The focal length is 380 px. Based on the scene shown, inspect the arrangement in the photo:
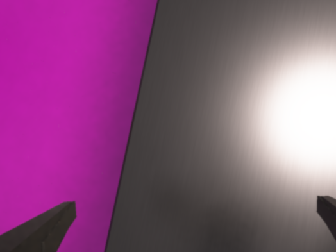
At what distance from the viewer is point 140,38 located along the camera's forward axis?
99.8 centimetres

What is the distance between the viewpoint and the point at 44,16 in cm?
104.5

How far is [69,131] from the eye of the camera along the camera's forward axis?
100.1 centimetres

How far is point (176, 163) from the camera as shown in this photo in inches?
9.33

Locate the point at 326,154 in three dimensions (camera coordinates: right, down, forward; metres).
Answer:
(0.096, 0.017, 0.224)

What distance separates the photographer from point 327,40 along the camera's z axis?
231 mm

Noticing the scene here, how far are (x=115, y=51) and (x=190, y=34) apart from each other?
0.788 m

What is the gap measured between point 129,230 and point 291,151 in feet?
0.362

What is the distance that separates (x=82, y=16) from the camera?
1.029m

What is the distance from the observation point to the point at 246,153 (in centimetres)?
23.1

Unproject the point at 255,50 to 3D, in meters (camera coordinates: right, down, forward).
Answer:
(0.056, -0.048, 0.237)

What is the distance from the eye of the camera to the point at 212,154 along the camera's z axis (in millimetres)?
234

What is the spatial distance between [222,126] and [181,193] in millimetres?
48

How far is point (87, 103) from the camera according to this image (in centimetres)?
100.2

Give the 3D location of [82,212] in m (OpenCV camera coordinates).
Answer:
(-0.215, 0.219, 0.974)
